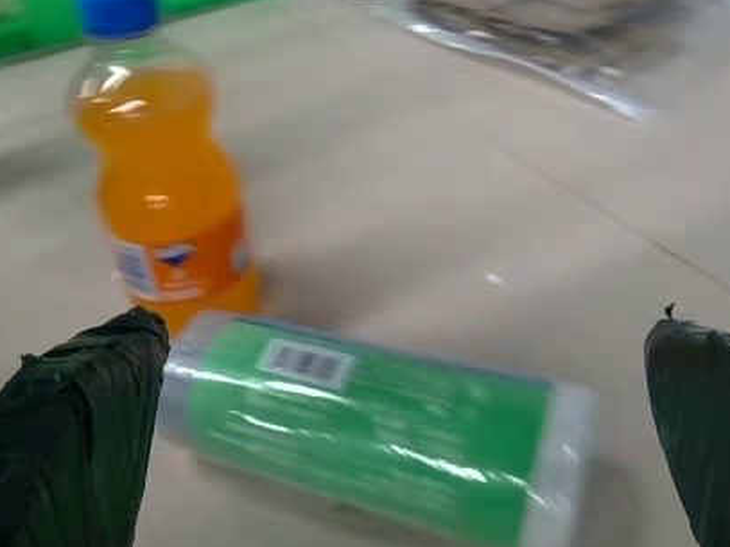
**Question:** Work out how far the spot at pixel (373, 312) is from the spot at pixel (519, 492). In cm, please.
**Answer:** It's about 13 centimetres.

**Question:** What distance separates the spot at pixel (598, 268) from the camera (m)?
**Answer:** Its depth is about 0.34 metres.

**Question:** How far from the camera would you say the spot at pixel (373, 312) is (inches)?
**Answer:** Depth: 13 inches.

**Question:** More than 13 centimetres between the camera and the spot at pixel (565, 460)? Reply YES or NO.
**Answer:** YES

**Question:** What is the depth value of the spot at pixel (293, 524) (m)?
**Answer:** 0.24 metres from the camera.

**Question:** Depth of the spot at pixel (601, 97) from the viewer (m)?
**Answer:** The depth is 0.46 metres.

